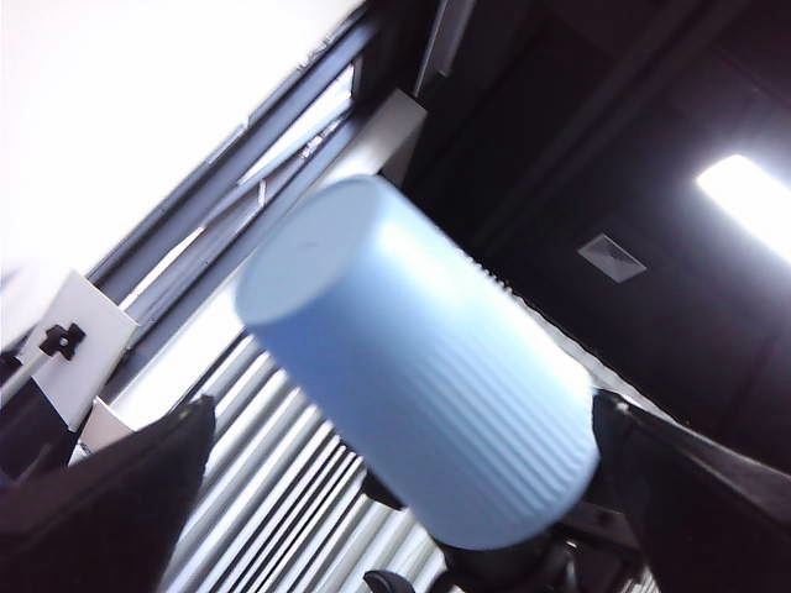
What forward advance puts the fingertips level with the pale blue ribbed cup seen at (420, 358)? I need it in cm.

About 6.3 centimetres, forward only.

